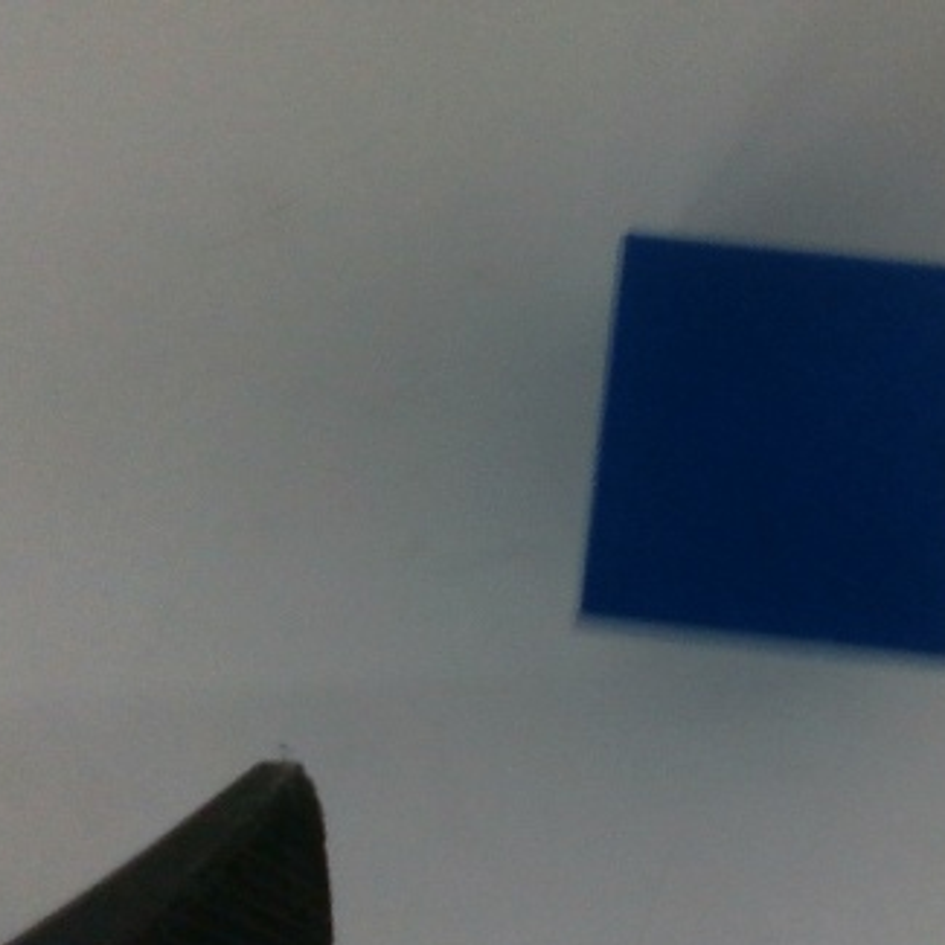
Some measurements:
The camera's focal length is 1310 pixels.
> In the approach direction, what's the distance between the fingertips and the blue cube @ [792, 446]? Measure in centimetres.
About 5.9cm along the axis.
